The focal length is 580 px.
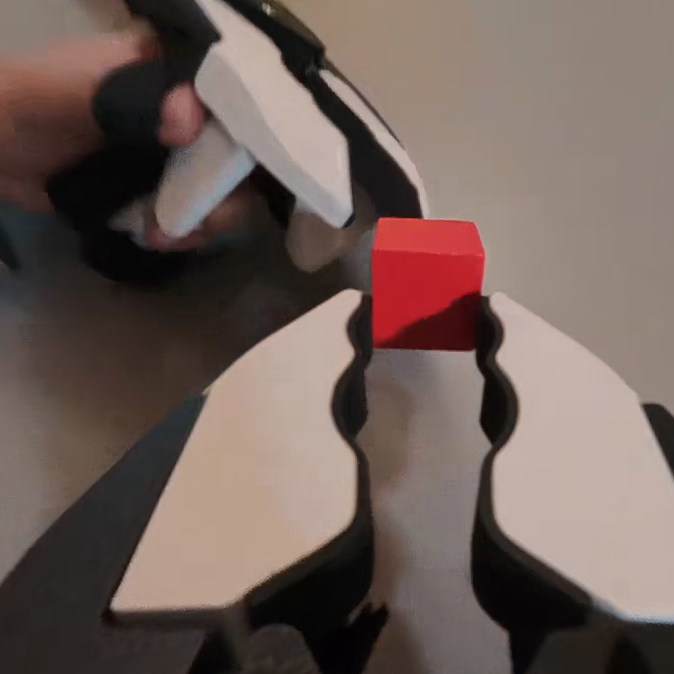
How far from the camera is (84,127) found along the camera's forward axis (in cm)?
20.6

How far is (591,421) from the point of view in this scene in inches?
3.38

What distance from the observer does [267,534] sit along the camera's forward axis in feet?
0.245

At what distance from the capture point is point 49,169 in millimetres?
226

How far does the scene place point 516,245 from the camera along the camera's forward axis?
238 mm

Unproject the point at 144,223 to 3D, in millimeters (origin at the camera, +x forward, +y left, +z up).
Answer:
(233, 69, 43)

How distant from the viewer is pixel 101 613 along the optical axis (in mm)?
68

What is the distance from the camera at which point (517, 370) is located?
9.9 cm

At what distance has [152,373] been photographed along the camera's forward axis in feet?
0.770

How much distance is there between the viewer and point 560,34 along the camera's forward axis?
0.314 metres
